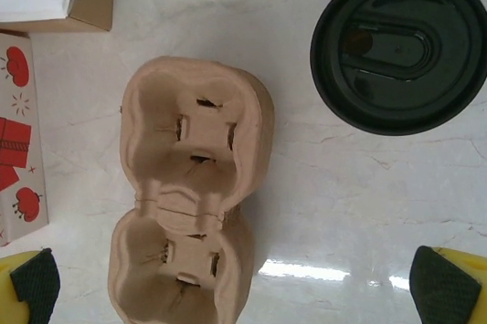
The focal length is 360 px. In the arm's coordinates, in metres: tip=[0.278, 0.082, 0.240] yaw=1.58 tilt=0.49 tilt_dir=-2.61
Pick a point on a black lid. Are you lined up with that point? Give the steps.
Black lid: at (403, 40)
Where the gripper would land: (301, 162)
Gap right in the picture ~ 0.060 m
Gap up in the picture ~ 0.076 m
Picture right, in the arm's axes = (cos(yaw), sin(yaw)) = (cos(1.58), sin(1.58)) = (-0.009, 1.000)
Picture up, in the arm's axes = (-sin(yaw), cos(yaw)) = (-1.000, -0.009)
Move = gap right * picture right + gap up * picture up = 0.060 * (-0.009, 1.000) + 0.076 * (-1.000, -0.009) = (-0.077, 0.059) m
New position = tip + move = (0.278, 0.082) + (-0.077, 0.059) = (0.201, 0.141) m
Distance to move = sqrt((-0.077)**2 + 0.059**2) = 0.097 m
Lined up (within 0.02 m)? 0.097 >= 0.02, so no
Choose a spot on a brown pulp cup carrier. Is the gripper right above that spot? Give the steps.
Brown pulp cup carrier: at (198, 117)
Where the gripper would land: (301, 162)
Gap right in the picture ~ -0.078 m
Gap up in the picture ~ 0.041 m
Picture right, in the arm's axes = (cos(yaw), sin(yaw)) = (cos(1.58), sin(1.58)) = (-0.009, 1.000)
Picture up, in the arm's axes = (-sin(yaw), cos(yaw)) = (-1.000, -0.009)
Move = gap right * picture right + gap up * picture up = -0.078 * (-0.009, 1.000) + 0.041 * (-1.000, -0.009) = (-0.040, -0.078) m
New position = tip + move = (0.278, 0.082) + (-0.040, -0.078) = (0.238, 0.004) m
Distance to move = sqrt((-0.040)**2 + (-0.078)**2) = 0.088 m
Lined up (within 0.02 m)? 0.088 >= 0.02, so no
